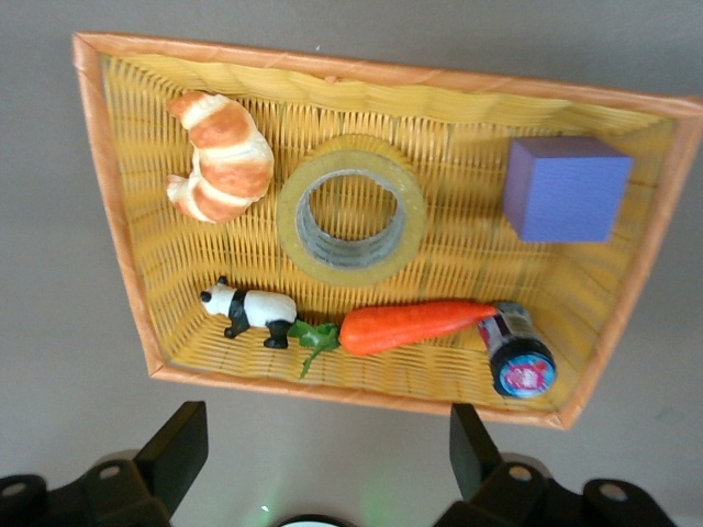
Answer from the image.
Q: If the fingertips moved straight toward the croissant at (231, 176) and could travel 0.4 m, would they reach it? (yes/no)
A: Yes.
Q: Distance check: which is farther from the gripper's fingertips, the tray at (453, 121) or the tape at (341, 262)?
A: tray
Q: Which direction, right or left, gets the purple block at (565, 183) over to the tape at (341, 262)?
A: left
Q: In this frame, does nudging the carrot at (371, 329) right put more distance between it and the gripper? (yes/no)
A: Yes.
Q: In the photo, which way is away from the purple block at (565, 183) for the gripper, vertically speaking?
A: down
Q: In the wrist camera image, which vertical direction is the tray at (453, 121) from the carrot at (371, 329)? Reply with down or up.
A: up
